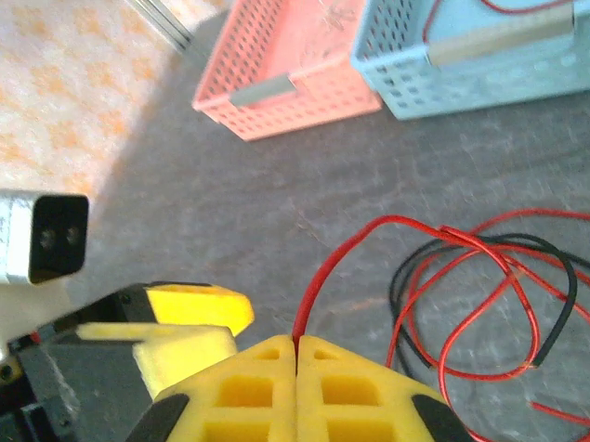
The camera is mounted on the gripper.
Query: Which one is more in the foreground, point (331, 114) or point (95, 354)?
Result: Point (95, 354).
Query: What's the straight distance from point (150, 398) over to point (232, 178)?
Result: Approximately 345 mm.
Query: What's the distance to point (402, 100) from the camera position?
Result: Approximately 309 mm.
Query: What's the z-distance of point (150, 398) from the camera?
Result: Approximately 134 mm.
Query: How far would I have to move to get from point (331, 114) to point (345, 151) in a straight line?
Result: Approximately 47 mm.
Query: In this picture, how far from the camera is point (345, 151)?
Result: Approximately 366 mm.
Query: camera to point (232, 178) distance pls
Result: Approximately 457 mm.
